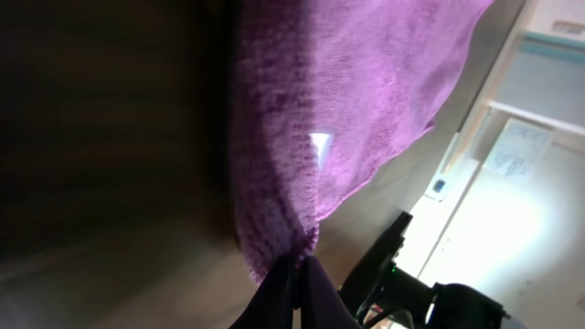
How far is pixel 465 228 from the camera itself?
9.504ft

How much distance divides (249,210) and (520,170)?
10.733 feet

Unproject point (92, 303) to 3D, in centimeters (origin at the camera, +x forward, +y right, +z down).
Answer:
(6.3, -4.4, 3.0)

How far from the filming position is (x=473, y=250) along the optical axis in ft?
9.48

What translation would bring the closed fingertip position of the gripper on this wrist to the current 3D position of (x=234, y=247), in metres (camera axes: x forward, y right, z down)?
(0.009, -0.020, -0.005)

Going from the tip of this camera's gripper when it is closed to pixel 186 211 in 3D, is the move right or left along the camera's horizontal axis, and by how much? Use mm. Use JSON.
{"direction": "left", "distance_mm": 27}

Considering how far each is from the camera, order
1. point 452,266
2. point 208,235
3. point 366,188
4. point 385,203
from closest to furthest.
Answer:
point 208,235
point 366,188
point 385,203
point 452,266

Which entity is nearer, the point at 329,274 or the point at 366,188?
the point at 366,188

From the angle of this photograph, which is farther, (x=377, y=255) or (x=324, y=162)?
(x=377, y=255)

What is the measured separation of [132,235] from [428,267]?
3.48 meters

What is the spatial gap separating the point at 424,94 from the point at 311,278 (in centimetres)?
19.1

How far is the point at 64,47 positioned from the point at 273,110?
0.05 metres

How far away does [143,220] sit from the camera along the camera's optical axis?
0.212ft

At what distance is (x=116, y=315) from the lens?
0.07 meters

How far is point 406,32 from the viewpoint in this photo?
0.488ft

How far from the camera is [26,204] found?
4.4 cm

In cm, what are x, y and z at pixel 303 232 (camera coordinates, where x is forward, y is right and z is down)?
(9.4, 0.2, 2.1)

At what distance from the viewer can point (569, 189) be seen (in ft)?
8.26

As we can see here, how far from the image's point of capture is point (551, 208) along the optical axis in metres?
2.59

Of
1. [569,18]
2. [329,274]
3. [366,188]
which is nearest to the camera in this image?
[366,188]

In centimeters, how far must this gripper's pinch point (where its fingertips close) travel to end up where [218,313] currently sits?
4.5

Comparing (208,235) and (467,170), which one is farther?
(467,170)

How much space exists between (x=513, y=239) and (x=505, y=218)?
206 mm

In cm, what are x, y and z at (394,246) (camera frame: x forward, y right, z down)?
(44.3, 14.8, 12.2)

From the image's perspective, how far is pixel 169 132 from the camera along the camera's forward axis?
0.197ft

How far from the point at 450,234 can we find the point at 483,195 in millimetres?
497

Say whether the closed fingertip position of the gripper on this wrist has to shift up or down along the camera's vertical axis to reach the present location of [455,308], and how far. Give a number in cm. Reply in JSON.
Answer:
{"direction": "down", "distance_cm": 14.4}
